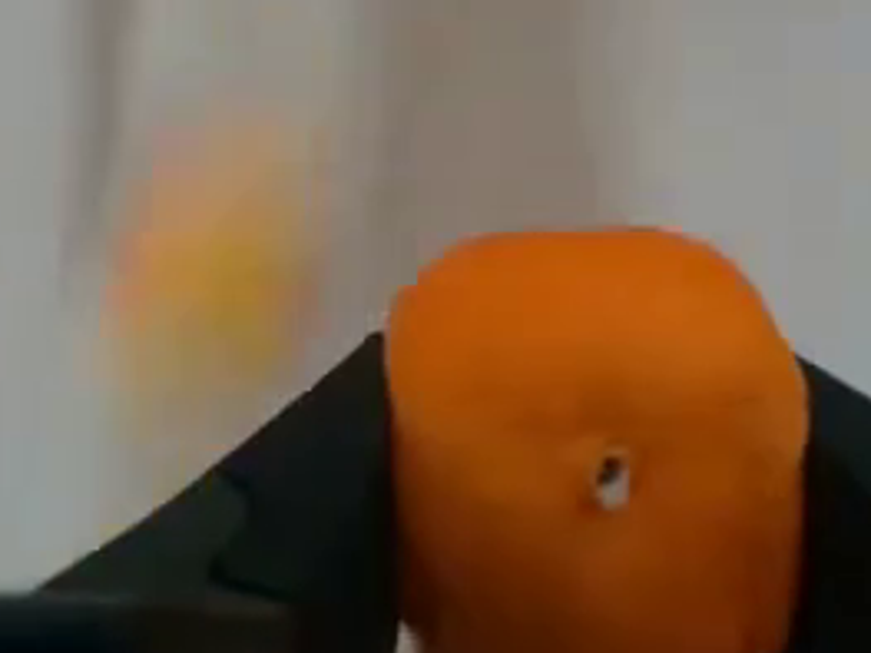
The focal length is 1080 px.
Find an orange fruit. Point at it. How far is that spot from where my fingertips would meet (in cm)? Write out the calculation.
Where the fingertips would meet: pixel (578, 384), depth ≈ 10.9 cm
Orange fruit: pixel (597, 396), depth ≈ 7.6 cm
Ahead = object depth − fingertip depth = 7.6 − 10.9 = -3.3 cm
Right of the fingertips ≈ -0.2 cm
Down from the fingertips ≈ -0.5 cm
Straight-line distance = √(ahead² + right² + down²) = √((-3.3)² + (-0.2)² + (-0.5)²) = 3.3 cm
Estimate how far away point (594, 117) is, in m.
0.181
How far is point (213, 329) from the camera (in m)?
0.174
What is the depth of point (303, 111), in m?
0.187
